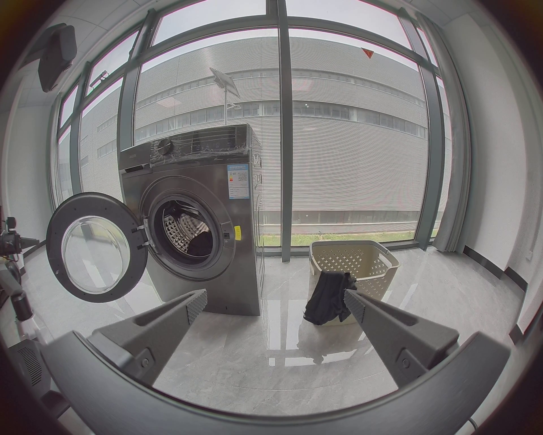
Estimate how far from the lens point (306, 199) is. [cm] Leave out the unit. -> 110.2
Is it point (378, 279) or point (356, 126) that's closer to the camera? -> point (378, 279)
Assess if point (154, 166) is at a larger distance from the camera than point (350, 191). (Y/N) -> N
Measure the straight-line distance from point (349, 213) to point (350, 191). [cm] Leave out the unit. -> 18.4
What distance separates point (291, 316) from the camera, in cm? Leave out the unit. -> 66.6
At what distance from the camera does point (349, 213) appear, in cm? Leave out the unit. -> 114.1
